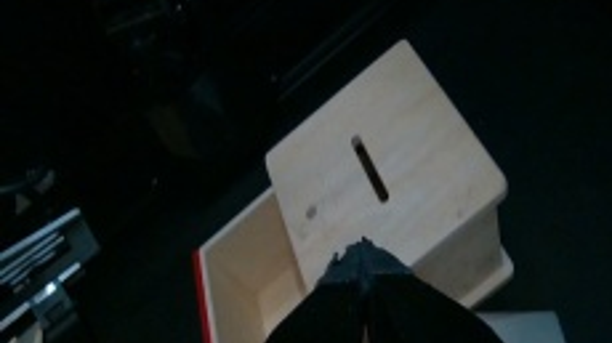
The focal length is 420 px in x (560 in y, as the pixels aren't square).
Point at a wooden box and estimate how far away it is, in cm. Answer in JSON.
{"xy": [389, 160], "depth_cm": 32.5}
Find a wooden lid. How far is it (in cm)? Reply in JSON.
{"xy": [437, 176], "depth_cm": 30.5}
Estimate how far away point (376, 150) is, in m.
0.33
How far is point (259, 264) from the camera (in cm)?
41.6
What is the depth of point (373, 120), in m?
0.34
